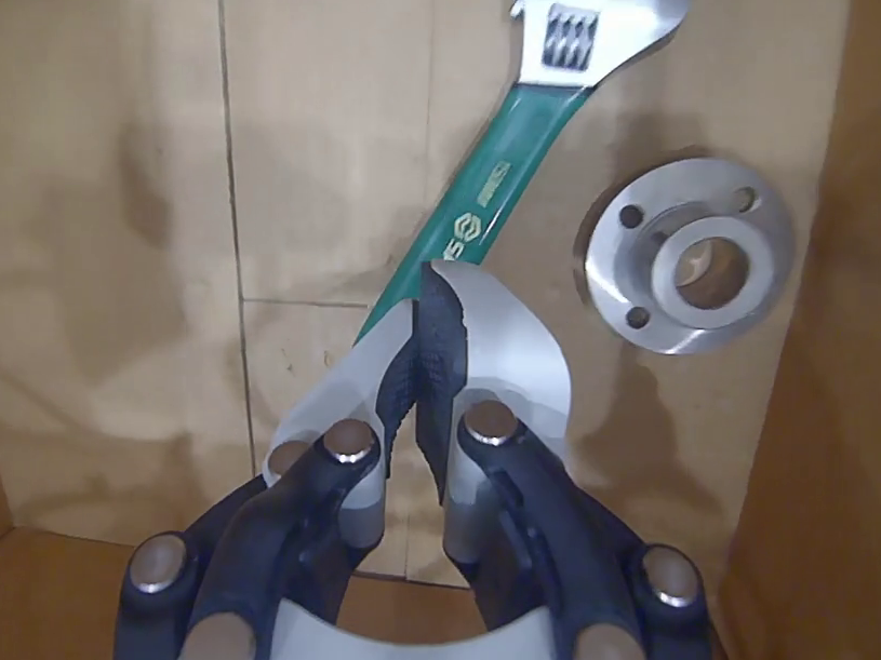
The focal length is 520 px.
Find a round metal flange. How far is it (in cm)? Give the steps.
Position in the image: (658, 238)
Opposite edges: (601, 314), (778, 196)
Size in the image = sqrt((778 - 601)^2 + (314 - 196)^2) = 213 px
Physical size: about 5.8 cm
Distance = focal length * physical size / size in the image = 520 * 5.8 / 213 = 14.2 cm
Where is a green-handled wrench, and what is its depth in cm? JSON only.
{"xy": [582, 24], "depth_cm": 12.7}
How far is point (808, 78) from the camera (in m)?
0.132
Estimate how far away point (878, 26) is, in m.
0.119
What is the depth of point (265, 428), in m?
0.192
